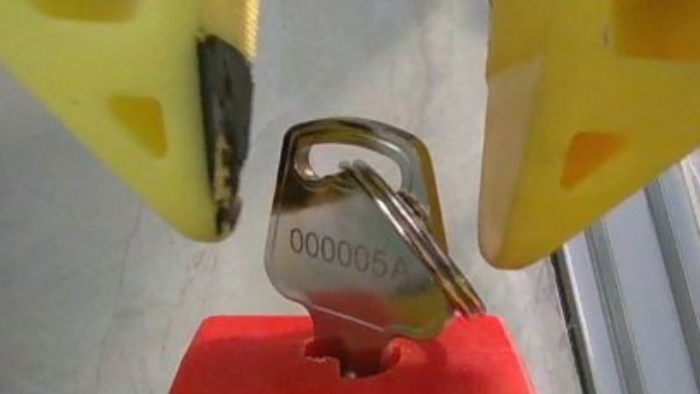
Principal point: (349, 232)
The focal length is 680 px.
1. Identify the silver key and give its position relative to the camera as x, y, z in cm, using the axes x right, y down, z forward.
-0.1, 0.3, 7.1
